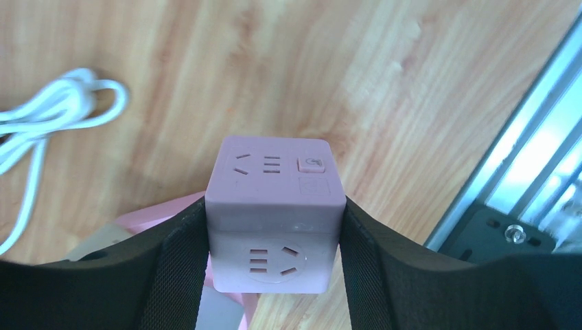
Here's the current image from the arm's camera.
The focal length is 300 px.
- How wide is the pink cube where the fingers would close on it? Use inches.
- around 2.2 inches
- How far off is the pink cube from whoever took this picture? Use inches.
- around 5.1 inches
